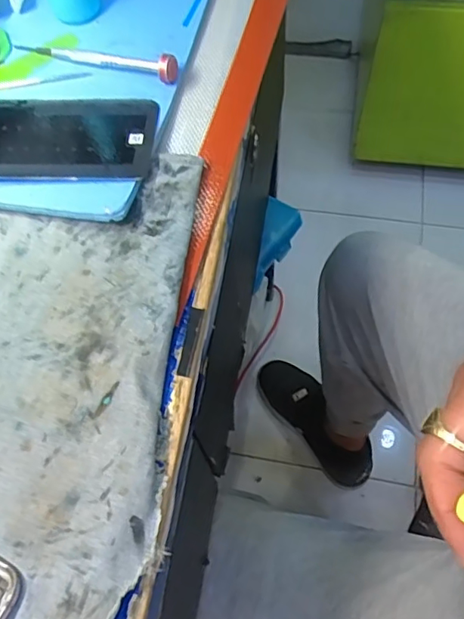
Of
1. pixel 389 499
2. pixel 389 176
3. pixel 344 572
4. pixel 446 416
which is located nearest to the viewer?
pixel 446 416

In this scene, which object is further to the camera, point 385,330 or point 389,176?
point 389,176

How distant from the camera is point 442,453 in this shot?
0.21m

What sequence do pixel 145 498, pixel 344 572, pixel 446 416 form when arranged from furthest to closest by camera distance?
pixel 344 572
pixel 145 498
pixel 446 416

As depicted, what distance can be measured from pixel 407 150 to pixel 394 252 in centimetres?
79.6

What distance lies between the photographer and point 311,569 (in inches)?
17.38

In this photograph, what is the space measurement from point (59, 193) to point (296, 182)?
1.06m

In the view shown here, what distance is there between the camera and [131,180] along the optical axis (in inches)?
11.97

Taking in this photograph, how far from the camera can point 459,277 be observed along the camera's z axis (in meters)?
0.53

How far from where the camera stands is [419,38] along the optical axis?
38.50 inches

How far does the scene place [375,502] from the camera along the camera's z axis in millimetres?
982

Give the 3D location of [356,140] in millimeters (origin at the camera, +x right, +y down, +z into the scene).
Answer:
(297, -405, 1245)

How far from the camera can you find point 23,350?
0.28m

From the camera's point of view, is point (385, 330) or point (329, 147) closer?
point (385, 330)

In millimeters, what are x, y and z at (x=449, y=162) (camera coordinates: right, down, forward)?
(525, -355, 1262)

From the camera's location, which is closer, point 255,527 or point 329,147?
point 255,527

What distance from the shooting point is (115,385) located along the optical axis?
264 millimetres

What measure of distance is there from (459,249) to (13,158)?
45.49 inches

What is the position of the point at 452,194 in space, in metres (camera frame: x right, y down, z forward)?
(0.532, -0.278, 1.262)

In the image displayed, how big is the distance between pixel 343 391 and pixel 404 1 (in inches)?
27.47

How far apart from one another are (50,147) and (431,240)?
110.8 centimetres

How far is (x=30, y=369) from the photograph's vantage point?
0.892ft

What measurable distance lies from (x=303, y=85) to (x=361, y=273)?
1043 millimetres
